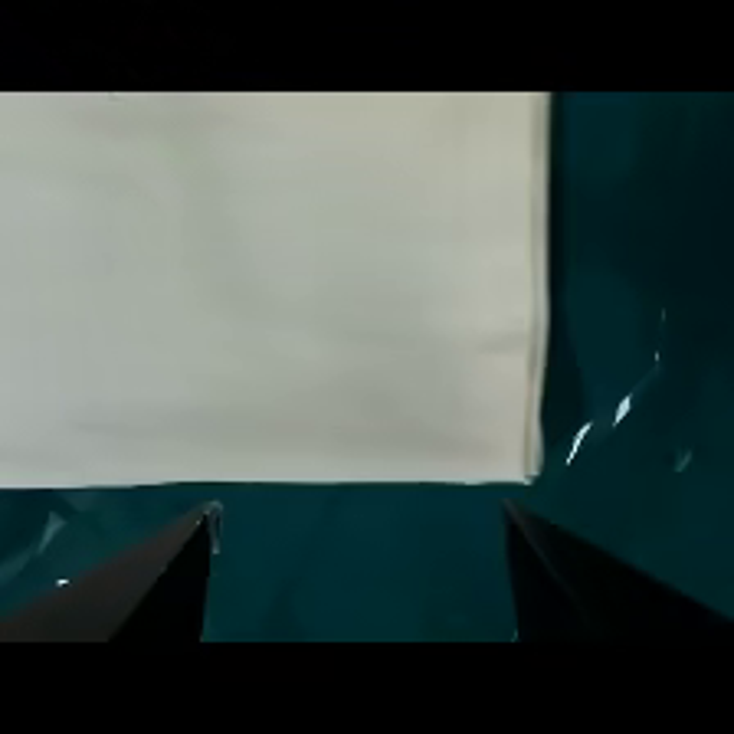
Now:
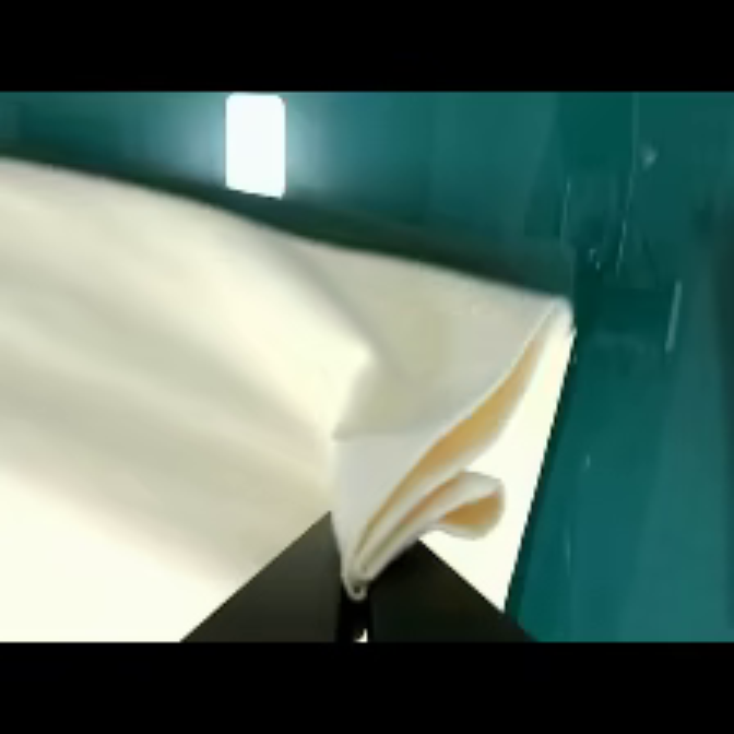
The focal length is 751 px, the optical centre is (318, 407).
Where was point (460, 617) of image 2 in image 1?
on the gripper
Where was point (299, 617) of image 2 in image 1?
on the gripper
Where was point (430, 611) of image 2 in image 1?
on the gripper
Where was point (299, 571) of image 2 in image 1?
on the gripper
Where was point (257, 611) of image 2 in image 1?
on the gripper
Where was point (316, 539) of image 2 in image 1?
on the gripper
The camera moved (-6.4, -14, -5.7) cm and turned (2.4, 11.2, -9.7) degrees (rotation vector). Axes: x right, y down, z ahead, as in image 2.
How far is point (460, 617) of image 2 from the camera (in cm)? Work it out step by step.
Same point in image 1: it moves with the camera, so can't triangulate
Estimated depth ≈ 11.0 cm
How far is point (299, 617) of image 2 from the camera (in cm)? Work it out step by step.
Same point in image 1: it moves with the camera, so can't triangulate
Estimated depth ≈ 11.1 cm
